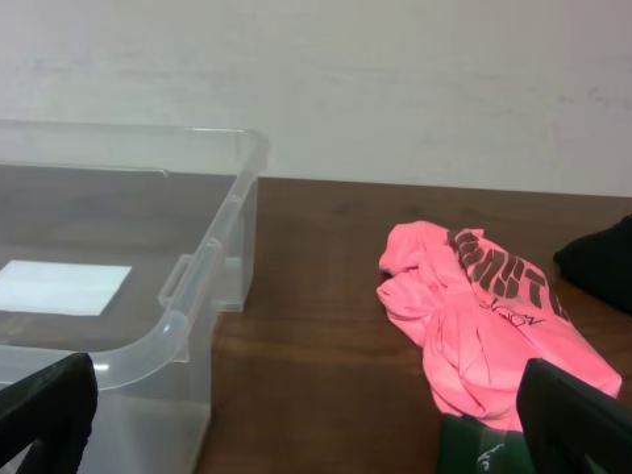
| the pink shirt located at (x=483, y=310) left/right from fingers | Right 12.9 centimetres |
| depth of the pink shirt | 31.3 centimetres |
